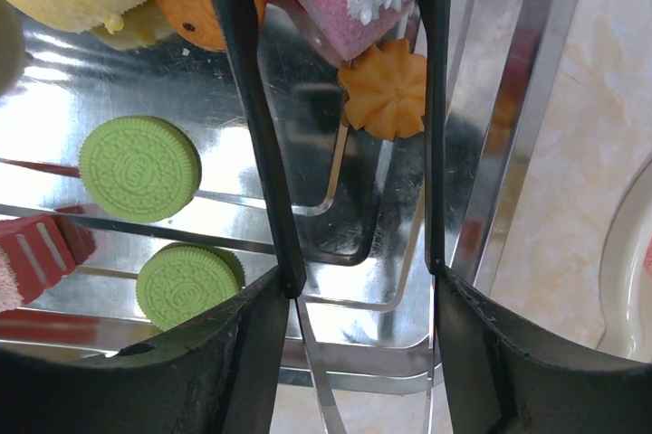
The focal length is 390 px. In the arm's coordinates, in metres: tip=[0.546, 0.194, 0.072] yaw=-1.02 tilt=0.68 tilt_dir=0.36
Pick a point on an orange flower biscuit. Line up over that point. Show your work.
Orange flower biscuit: pixel (385, 88)
Spot straight below the gripper: (349, 244)
Gap right in the picture ≈ 0.013 m
Gap up in the picture ≈ 0.071 m
Picture right, in the arm's axes = (cos(yaw), sin(yaw)) = (cos(-1.02), sin(-1.02)) = (0.523, -0.852)
Picture up, in the arm's axes = (-sin(yaw), cos(yaw)) = (0.852, 0.523)
Move = gap right × picture right + gap up × picture up = 0.013 × (0.523, -0.852) + 0.071 × (0.852, 0.523) = (0.067, 0.026) m
Goal = tip + move = (0.546, 0.194) + (0.067, 0.026) = (0.613, 0.220) m
Distance to move = √(0.067² + 0.026²) = 0.072 m
Lined up to begin with (within 0.02 m)? 0.072 ≥ 0.02, so no
